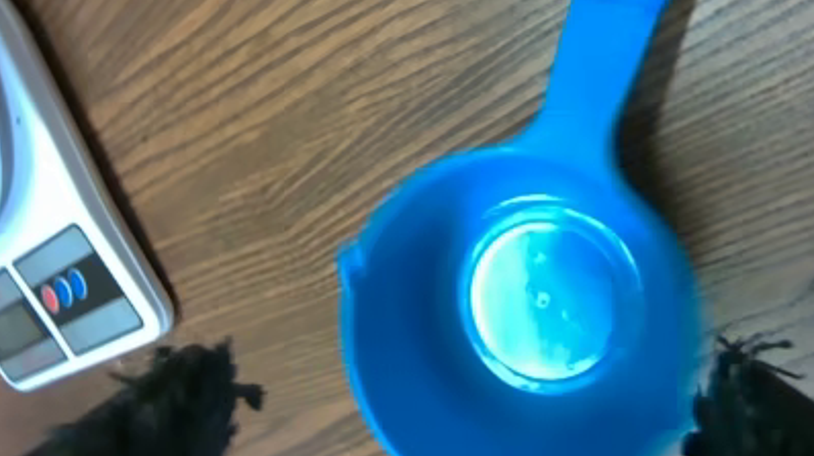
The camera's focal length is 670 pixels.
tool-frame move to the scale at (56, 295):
201 millimetres to the left, 127 millimetres down, 182 millimetres forward.
